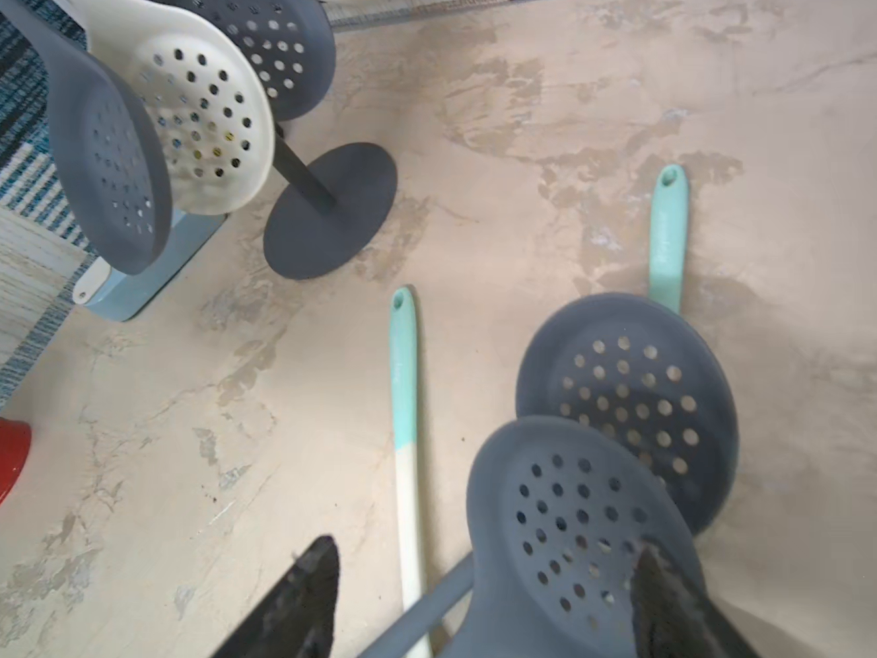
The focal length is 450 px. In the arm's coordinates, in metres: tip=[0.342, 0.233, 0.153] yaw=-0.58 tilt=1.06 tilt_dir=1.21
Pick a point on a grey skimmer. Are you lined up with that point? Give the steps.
Grey skimmer: pixel (565, 542)
Where the gripper would land if lowered straight down: (584, 592)
Gap right in the picture ≈ -0.005 m
Gap up in the picture ≈ 0.016 m
Picture right, in the arm's axes = (cos(yaw), sin(yaw)) = (cos(-0.58), sin(-0.58)) = (0.836, -0.548)
Picture up, in the arm's axes = (-sin(yaw), cos(yaw)) = (0.548, 0.836)
Move = gap right × picture right + gap up × picture up = -0.005 × (0.836, -0.548) + 0.016 × (0.548, 0.836) = (0.005, 0.016) m
New position = tip + move = (0.342, 0.233) + (0.005, 0.016) = (0.347, 0.249) m
Length of the move = √(0.005² + 0.016²) = 0.017 m
Lined up (within 0.02 m)? 0.017 < 0.02, so yes
